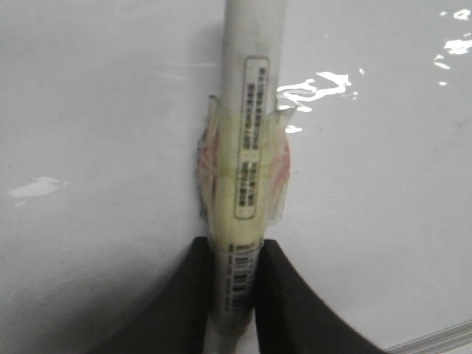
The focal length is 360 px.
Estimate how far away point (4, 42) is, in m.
0.11
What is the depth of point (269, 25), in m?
0.09
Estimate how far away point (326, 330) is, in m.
0.07
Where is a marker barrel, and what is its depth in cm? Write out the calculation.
Position in the image: (247, 178)
Edges: (217, 164), (270, 168)
Span in pixels = √((270 - 217)² + (168 - 164)²) = 53 px
Real span ≈ 1.4 cm
Distance from the camera = focal length × real span / span in pixels = 360 × 1.4 / 53 = 9.5 cm
